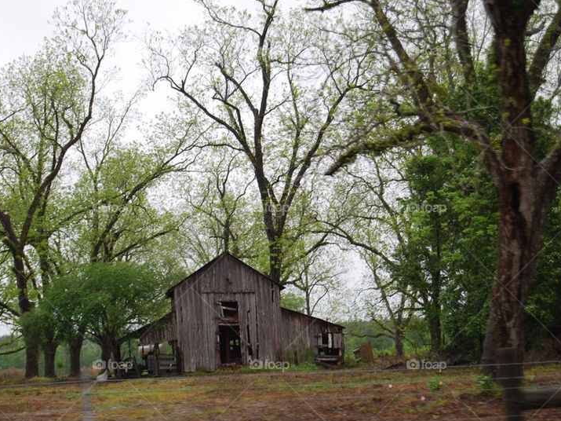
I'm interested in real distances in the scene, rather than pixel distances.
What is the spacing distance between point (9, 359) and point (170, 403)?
47.9 metres

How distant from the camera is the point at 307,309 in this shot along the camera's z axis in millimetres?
67018

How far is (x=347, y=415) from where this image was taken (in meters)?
12.4

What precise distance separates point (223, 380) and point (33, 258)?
2565cm

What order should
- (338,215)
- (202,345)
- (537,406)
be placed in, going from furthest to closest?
(338,215)
(202,345)
(537,406)

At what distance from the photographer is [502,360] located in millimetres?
6217

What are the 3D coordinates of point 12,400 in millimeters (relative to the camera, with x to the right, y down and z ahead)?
(-7705, 5442, 19451)

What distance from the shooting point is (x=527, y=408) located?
20.5ft

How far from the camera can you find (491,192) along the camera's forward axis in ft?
85.6

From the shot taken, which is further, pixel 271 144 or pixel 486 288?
pixel 271 144

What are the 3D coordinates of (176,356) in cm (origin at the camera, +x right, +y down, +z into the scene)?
(-522, 734, 3449)

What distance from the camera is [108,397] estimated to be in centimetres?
1851

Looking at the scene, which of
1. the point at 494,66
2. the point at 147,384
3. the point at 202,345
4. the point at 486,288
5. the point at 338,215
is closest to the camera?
the point at 494,66

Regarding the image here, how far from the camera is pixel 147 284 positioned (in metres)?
34.3

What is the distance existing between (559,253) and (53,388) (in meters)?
19.5

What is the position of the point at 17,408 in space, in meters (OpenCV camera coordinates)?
(-6.23, 4.68, 16.07)

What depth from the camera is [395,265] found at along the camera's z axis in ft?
103

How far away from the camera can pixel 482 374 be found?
1343 centimetres

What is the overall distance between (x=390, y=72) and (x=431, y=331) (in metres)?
19.1

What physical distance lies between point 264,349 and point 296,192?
9589 mm

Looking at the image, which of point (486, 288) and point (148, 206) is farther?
point (148, 206)

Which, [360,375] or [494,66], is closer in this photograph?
[494,66]

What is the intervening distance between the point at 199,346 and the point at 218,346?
960 mm
